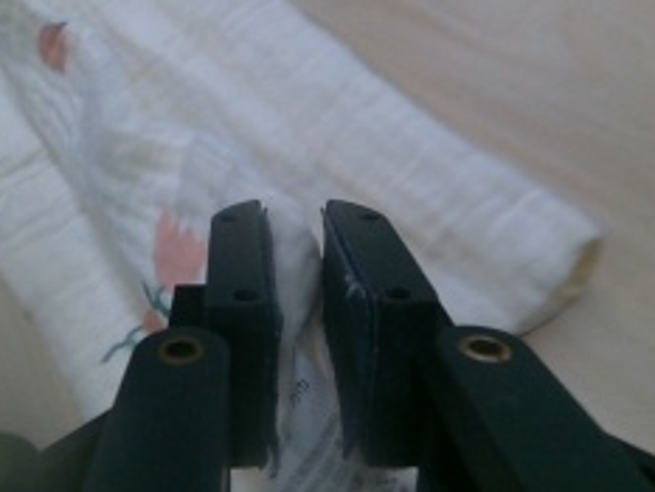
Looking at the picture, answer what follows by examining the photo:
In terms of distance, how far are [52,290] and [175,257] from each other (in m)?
0.055

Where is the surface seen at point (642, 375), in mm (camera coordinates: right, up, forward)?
(67, -28, 144)

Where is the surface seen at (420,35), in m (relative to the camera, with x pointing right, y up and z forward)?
(0.030, 0.070, 0.207)

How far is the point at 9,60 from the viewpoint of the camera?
0.725ft

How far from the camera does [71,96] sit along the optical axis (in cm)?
19.8

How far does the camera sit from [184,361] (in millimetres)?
67

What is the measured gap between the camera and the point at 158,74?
20.8cm

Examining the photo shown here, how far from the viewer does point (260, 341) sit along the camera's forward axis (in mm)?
76

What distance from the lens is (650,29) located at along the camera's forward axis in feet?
0.634

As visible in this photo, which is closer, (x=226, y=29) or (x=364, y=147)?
(x=364, y=147)

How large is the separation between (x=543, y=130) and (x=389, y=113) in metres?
0.043

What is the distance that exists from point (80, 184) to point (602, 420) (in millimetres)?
158

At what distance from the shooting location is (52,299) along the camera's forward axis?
6.81 inches

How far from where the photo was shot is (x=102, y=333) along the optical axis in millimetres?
165

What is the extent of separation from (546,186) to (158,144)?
0.105 m

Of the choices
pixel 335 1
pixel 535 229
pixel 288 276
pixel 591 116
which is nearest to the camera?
pixel 288 276

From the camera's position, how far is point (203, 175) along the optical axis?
0.159 meters

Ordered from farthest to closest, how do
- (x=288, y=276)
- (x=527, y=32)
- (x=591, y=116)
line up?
(x=527, y=32) → (x=591, y=116) → (x=288, y=276)

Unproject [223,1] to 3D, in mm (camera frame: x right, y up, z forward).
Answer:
(-40, 93, 225)

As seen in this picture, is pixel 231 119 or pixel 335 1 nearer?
pixel 231 119

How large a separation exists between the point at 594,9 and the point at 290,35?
0.096 meters

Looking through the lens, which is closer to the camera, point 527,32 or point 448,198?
point 448,198

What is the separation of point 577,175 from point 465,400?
123mm
